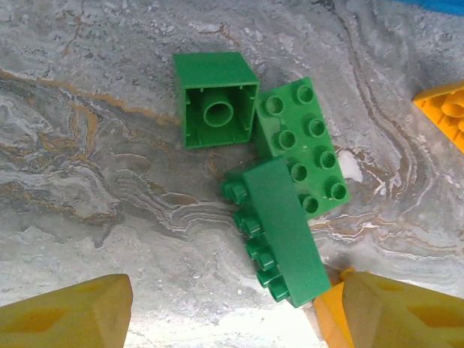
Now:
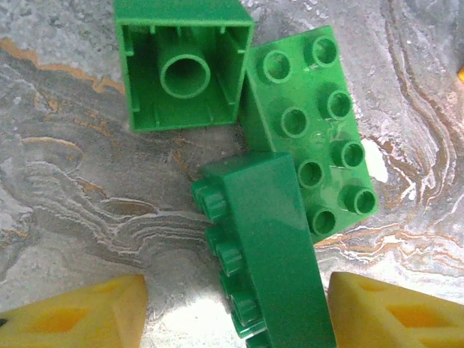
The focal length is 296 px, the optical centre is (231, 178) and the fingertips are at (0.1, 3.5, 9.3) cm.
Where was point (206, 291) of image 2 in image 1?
[231, 259]
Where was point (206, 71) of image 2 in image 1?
[230, 110]
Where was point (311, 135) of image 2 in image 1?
[300, 148]
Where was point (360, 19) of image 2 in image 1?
[334, 67]
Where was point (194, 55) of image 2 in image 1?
[224, 101]
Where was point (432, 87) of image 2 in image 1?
[393, 111]
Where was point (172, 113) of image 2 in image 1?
[208, 137]
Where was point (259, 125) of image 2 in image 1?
[264, 142]
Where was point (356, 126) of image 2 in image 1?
[330, 141]
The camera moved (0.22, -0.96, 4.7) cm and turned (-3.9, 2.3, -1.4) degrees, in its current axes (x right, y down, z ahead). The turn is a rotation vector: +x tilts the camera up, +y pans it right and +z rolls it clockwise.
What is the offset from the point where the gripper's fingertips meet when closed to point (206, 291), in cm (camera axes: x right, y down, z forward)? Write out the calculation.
In image 1: (231, 259)
Lens distortion: small
Without the rotation = (231, 259) rotated by (3.9, -2.3, 1.4) degrees = (217, 238)
Shift in y = 238 − 291 = -53 px
Pixels from centre = 238 − 178 = 60 px
Depth = (focal length × move down − pixels from centre × move ahead) ÷ shift = (296 × (-0.96) − 60 × 4.7) ÷ (-53) = (-284.16 − 282) ÷ (-53) = -566.16 ÷ (-53) = 10.7 cm
Right of the camera = (x − centre x) × depth ÷ focal length = (206 − 231) × 10.7 ÷ 296 = -0.9 cm
Down from the camera = (y − centre y) × depth ÷ focal length = (291 − 178) × 10.7 ÷ 296 = 4.1 cm
Offset = (right, down, depth) − fingertips = (-0.9, 4.1, 10.7) − (0.1, 3.5, 9.3) = (-1.0, 0.6, 1.4) cm
If I closed now, would that point be between the fingertips? maybe
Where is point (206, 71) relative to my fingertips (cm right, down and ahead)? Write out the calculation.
In image 1: (230, 110)
Lens distortion: small
Without the rotation = (230, 110) rotated by (3.9, -2.3, 1.4) degrees = (220, 88)
Shift in y = 88 − 71 = 17 px
Pixels from centre = 88 − 178 = -90 px
Depth = (focal length × move down − pixels from centre × move ahead) ÷ shift = (296 × (-0.96) − (-90) × 4.7) ÷ 17 = (-284.16 − (-423)) ÷ 17 = 138.84 ÷ 17 = 8.2 cm
Right of the camera = (x − centre x) × depth ÷ focal length = (206 − 231) × 8.2 ÷ 296 = -0.7 cm
Down from the camera = (y − centre y) × depth ÷ focal length = (71 − 178) × 8.2 ÷ 296 = -3.0 cm
Offset = (right, down, depth) − fingertips = (-0.7, -3.0, 8.2) − (0.1, 3.5, 9.3) = (-0.8, -6.5, -1.1) cm
If I closed now, would that point be between the fingertips? no
